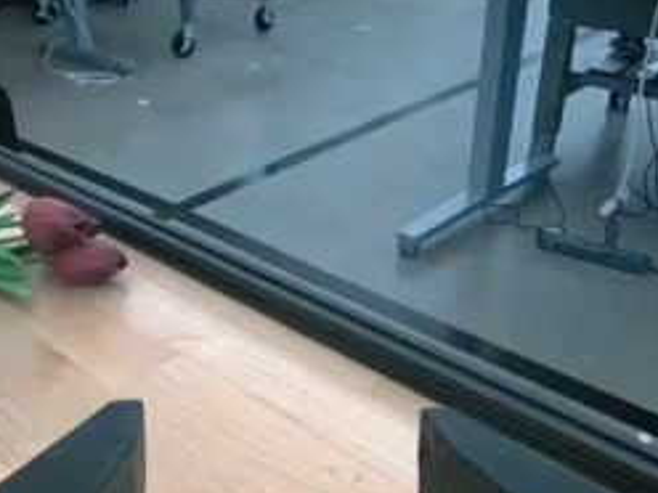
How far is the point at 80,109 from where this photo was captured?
10.898 feet

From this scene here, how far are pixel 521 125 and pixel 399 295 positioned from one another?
1.014 metres

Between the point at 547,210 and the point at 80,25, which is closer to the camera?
the point at 547,210

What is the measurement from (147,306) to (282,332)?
0.093 meters

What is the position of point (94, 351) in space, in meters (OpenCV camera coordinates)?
(-0.142, 0.063, 0.499)

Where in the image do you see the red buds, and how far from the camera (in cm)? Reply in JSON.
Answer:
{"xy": [67, 239], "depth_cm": 54.5}

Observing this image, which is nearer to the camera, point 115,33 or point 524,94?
point 524,94

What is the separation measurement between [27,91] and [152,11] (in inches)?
50.08

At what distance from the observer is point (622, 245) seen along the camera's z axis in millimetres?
2423

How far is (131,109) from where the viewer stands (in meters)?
3.319

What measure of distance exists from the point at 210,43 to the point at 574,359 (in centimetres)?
269.5

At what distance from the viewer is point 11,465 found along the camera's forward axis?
1.351 feet

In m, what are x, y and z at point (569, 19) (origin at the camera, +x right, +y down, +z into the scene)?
(0.686, -0.660, 2.657)

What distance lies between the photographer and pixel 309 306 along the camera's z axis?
527mm

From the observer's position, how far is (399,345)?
1.617 feet

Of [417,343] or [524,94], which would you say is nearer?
[417,343]

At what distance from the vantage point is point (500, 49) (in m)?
2.326

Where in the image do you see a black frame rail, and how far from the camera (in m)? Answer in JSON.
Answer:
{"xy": [415, 345], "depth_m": 0.493}

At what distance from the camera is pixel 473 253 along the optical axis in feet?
7.762
